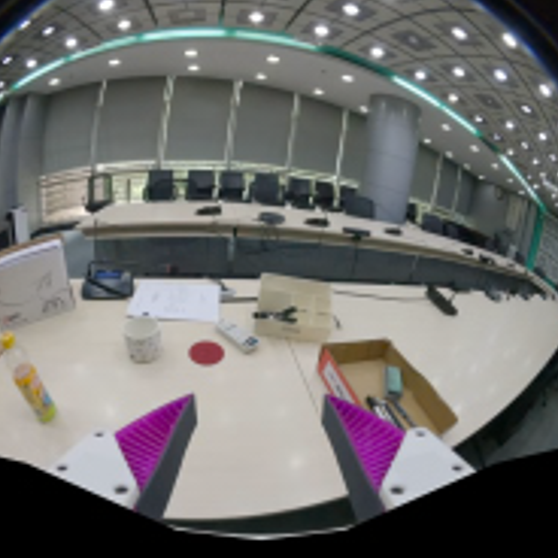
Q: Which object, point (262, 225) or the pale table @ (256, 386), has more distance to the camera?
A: point (262, 225)
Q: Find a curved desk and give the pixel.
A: (286, 241)
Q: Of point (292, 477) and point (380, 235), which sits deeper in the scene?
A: point (380, 235)
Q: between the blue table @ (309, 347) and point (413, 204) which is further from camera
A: blue table not visible
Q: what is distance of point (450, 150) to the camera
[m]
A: 5.71
